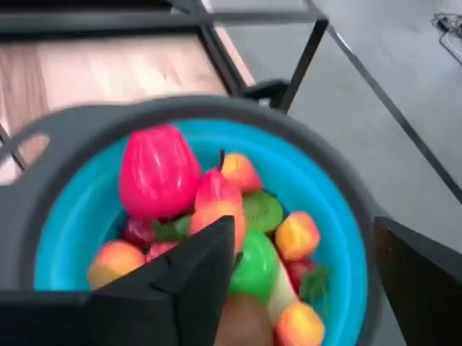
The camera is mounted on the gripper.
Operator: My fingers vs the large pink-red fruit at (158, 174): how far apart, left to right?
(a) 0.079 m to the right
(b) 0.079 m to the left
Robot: (b) 0.079 m to the left
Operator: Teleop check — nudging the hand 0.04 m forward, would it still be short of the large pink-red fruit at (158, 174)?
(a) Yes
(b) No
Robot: (a) Yes
